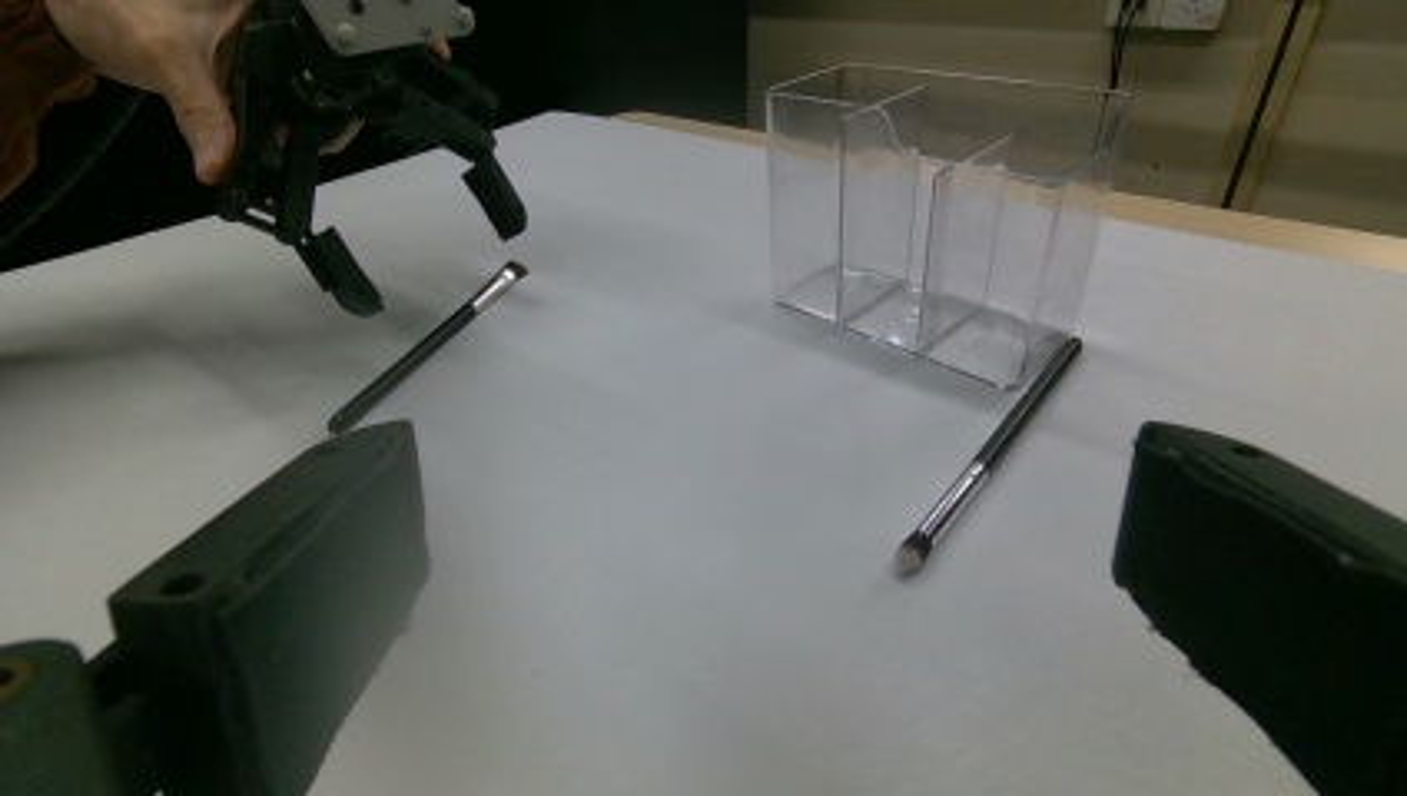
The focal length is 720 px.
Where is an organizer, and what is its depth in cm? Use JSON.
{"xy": [940, 170], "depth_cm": 25.3}
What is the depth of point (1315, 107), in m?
1.13
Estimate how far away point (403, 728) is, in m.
0.19
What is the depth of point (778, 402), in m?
0.29
